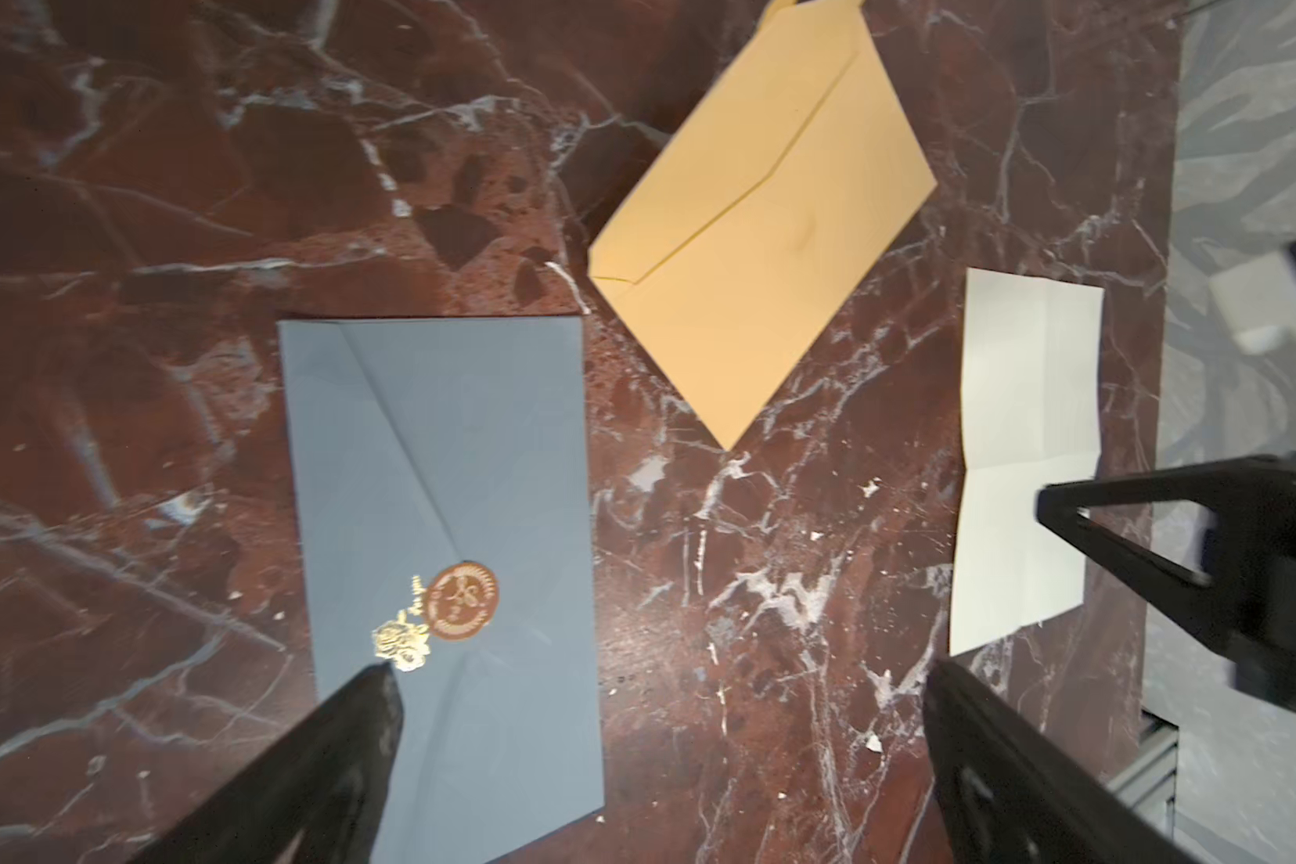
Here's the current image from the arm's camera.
true width of the gold seal seen at <462, 592>:
0.028 m.
the gray envelope seen at <437, 412> camera distance:
0.209 m.
dist the tan envelope seen at <786, 184> to the gray envelope seen at <437, 412>:
0.208 m.
the tan envelope seen at <786, 184> z-depth:
0.285 m.
